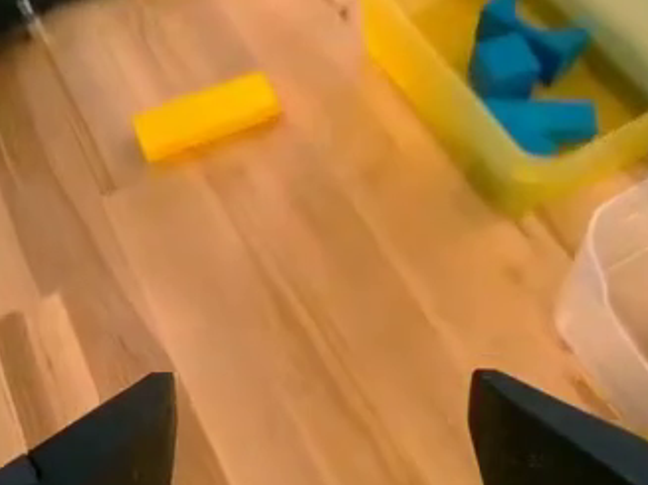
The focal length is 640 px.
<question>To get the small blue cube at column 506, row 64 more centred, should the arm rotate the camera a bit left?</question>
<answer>no</answer>
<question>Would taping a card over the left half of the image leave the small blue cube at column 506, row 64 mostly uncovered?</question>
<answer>yes</answer>
